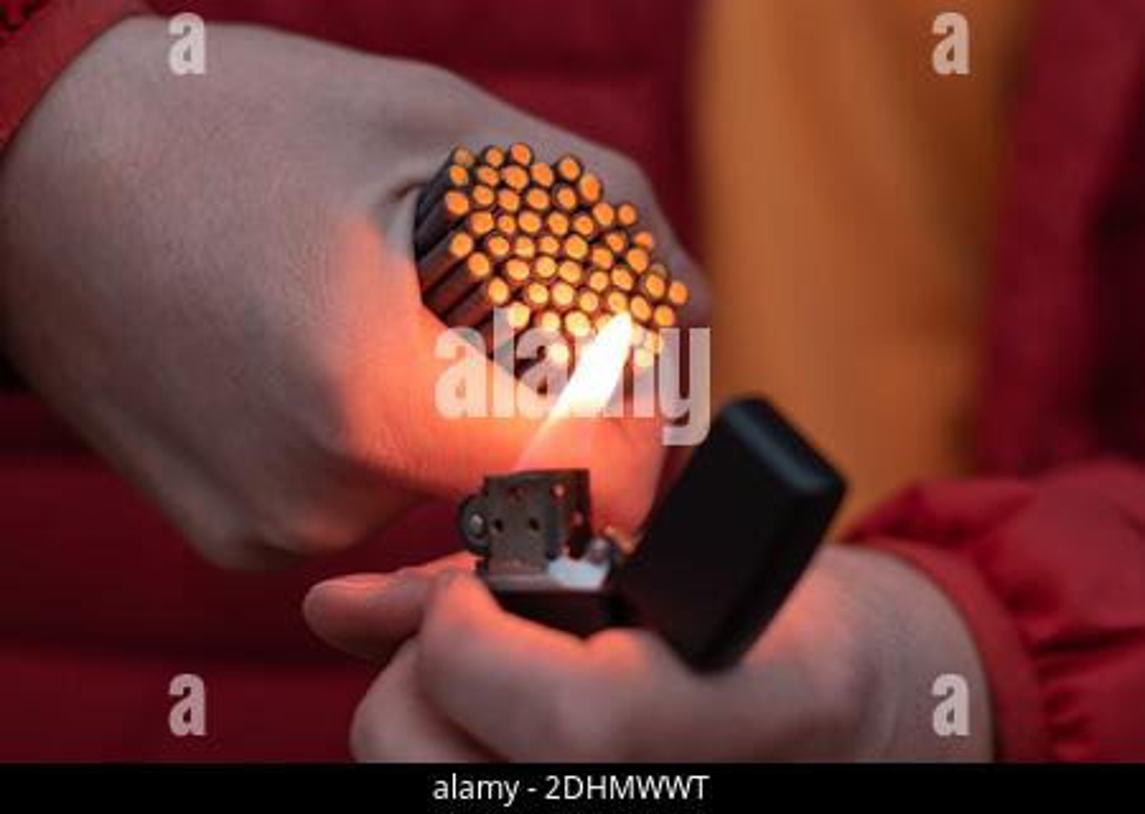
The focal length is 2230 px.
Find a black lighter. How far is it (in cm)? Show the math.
Pixel: (678, 553)
Edge pixels: (484, 573), (835, 507)
Size in pixels = √((835 − 484)² + (573 − 507)²) = 357 px
True size ≈ 6.6 cm
Depth = focal length × true size ÷ size in pixels = 2230 × 6.6 ÷ 357 = 41.2 cm
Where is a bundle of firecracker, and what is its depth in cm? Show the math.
Pixel: (540, 255)
Edge pixels: (418, 199), (678, 316)
Size in pixels = √((678 − 418)² + (316 − 199)²) = 285 px
True size ≈ 6.0 cm
Depth = focal length × true size ÷ size in pixels = 2230 × 6.0 ÷ 285 = 46.9 cm
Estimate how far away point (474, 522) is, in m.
0.462
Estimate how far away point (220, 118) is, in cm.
51.7
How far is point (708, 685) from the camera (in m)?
0.426
